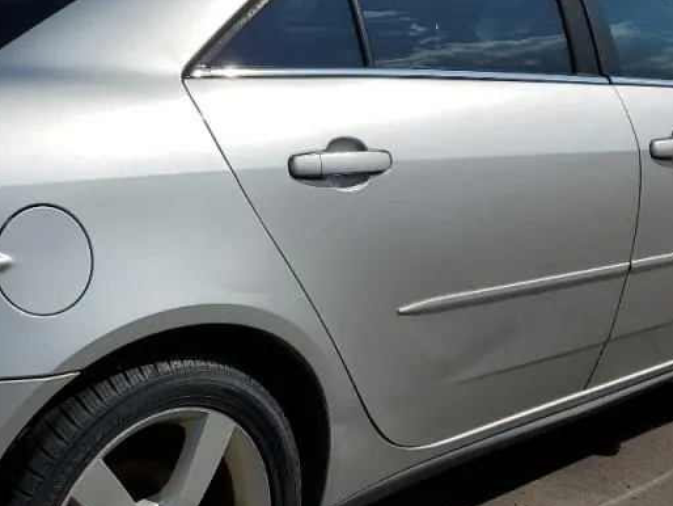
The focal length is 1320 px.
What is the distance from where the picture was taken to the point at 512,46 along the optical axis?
10.2 ft

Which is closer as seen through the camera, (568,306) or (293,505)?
(293,505)

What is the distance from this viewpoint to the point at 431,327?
2782 millimetres

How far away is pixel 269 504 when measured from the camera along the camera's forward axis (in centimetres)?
252

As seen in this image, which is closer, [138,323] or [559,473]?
[138,323]

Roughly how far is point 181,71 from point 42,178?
408 millimetres

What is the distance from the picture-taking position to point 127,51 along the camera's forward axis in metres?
2.29

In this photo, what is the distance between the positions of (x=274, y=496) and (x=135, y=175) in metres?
0.72

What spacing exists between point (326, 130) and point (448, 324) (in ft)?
1.81

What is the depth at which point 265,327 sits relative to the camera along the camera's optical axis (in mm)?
2374

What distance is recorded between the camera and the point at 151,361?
86.9 inches

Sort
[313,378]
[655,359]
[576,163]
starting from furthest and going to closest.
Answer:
[655,359]
[576,163]
[313,378]

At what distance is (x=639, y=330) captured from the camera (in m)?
3.48

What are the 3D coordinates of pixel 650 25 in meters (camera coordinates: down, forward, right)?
(-0.59, 3.57, 0.80)

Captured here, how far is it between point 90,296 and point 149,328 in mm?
128

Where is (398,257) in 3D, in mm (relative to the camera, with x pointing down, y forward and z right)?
(9, 2644, 119)

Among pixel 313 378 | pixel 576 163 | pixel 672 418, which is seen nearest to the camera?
pixel 313 378

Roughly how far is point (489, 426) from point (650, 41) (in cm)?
114

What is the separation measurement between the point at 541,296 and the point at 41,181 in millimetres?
1394

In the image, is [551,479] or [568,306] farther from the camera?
[551,479]

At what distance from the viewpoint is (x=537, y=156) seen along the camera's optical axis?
2.98m

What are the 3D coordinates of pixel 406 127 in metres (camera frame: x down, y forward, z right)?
(-0.25, 2.68, 0.14)

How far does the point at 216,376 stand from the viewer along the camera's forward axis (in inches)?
90.5
